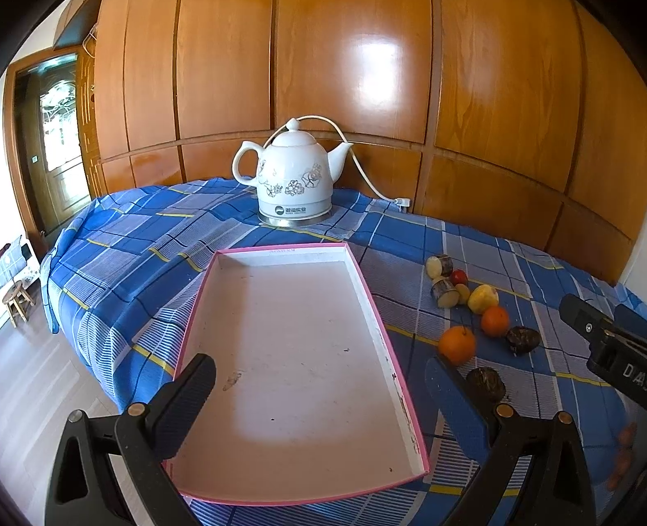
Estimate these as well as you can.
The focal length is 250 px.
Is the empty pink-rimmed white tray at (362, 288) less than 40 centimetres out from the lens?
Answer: yes
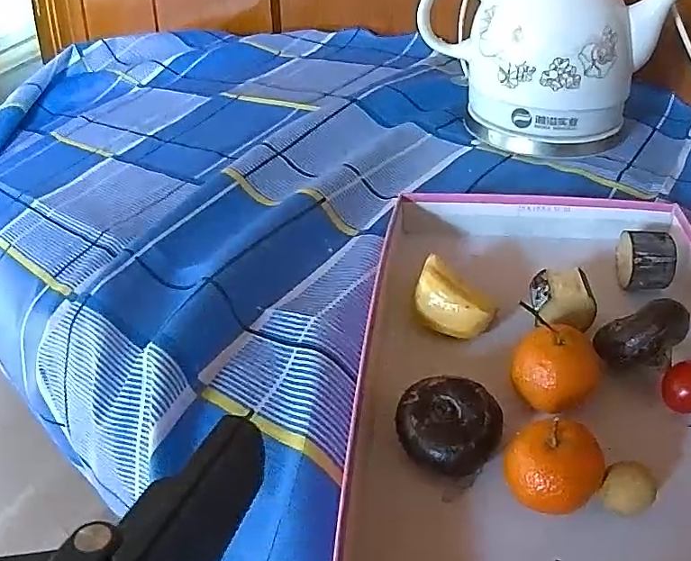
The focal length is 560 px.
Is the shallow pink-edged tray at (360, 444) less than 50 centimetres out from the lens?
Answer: yes
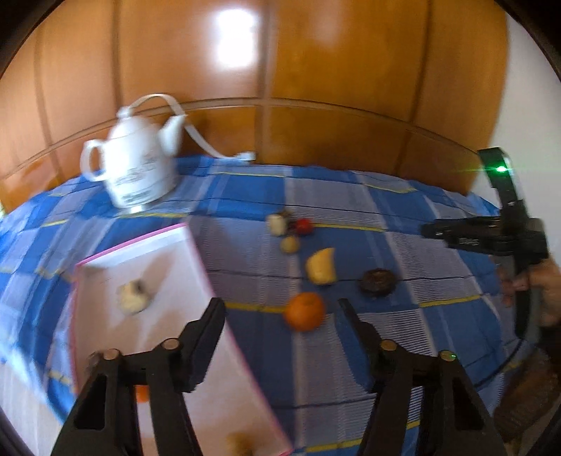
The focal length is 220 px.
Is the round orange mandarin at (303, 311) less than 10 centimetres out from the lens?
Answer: no
